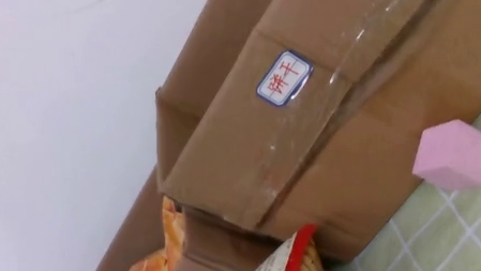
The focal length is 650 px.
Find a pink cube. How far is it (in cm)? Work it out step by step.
Pixel: (454, 152)
Edge pixels: (446, 190), (463, 122)
Span in pixels = sqrt((463 - 446)**2 + (190 - 122)**2) = 70 px
Actual span ~ 5.3 cm
Depth = focal length * actual span / span in pixels = 650 * 5.3 / 70 = 49.2 cm
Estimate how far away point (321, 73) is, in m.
0.45
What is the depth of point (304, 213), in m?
0.53
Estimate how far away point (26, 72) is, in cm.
65.9
